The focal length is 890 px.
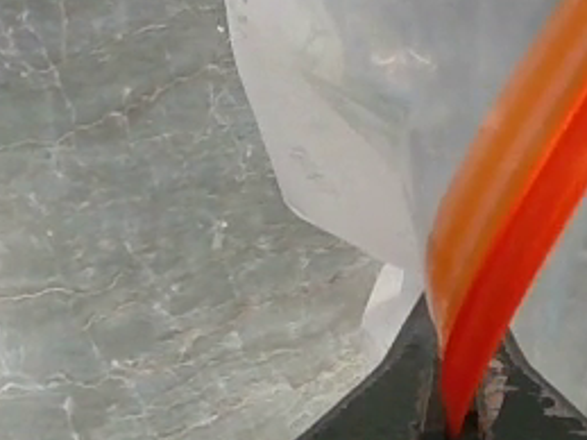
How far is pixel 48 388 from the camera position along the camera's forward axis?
325mm

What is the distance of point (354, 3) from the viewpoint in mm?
336

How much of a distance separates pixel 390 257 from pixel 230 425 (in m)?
0.09

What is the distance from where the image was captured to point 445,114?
1.123 feet

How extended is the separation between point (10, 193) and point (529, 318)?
0.650 feet

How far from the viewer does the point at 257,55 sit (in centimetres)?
33.1

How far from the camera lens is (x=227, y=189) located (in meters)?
0.33

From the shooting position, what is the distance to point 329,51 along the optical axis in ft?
1.10

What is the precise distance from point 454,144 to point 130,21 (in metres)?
0.13

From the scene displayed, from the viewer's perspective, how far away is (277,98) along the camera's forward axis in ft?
1.09

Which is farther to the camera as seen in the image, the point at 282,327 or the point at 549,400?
the point at 282,327

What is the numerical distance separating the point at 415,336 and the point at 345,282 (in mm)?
217

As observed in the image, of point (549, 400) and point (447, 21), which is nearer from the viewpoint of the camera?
point (549, 400)

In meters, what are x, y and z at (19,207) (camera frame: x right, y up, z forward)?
(-0.090, 0.004, 0.320)

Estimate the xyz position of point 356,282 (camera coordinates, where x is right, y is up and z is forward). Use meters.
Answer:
(0.025, -0.024, 0.340)

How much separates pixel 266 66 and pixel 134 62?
0.149 feet

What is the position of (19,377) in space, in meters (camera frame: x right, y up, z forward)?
(-0.090, -0.053, 0.323)

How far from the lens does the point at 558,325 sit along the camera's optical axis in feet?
1.16

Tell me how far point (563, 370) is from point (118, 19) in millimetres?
218

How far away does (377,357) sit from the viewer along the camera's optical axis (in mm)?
342
